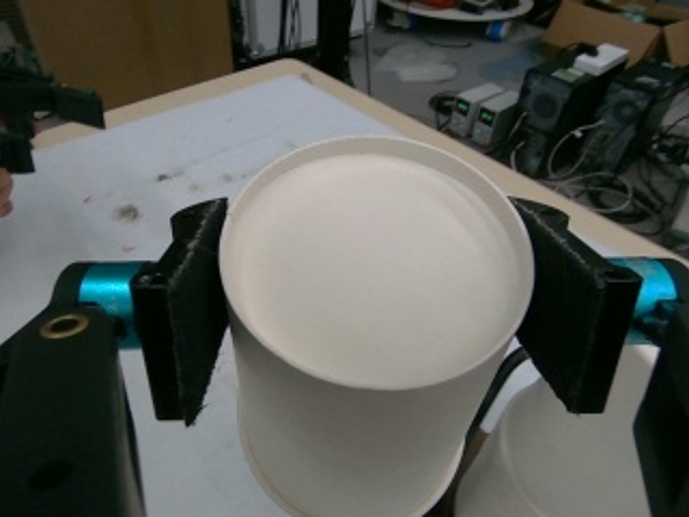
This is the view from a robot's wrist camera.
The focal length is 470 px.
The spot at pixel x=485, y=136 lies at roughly 183.1cm from the camera.
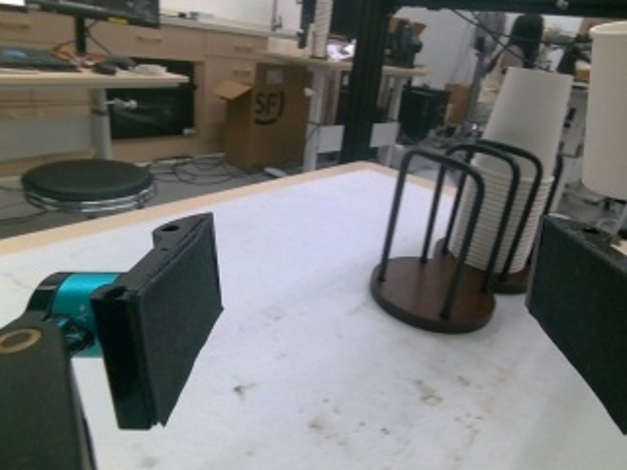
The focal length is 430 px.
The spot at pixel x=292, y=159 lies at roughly 294.7cm from the camera.
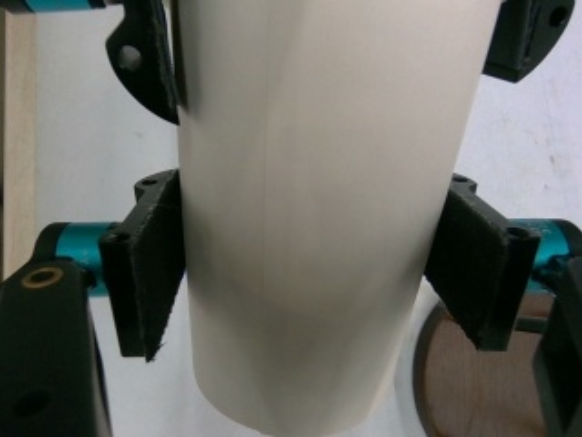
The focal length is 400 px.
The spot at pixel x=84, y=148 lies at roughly 17.7cm from the camera.
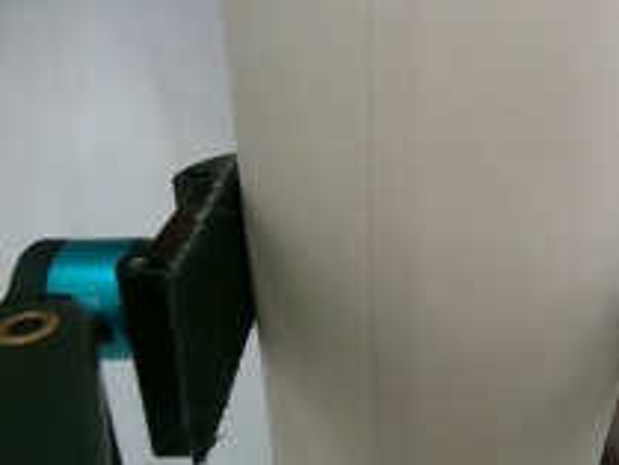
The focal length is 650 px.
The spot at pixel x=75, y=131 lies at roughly 26.5cm from the camera.
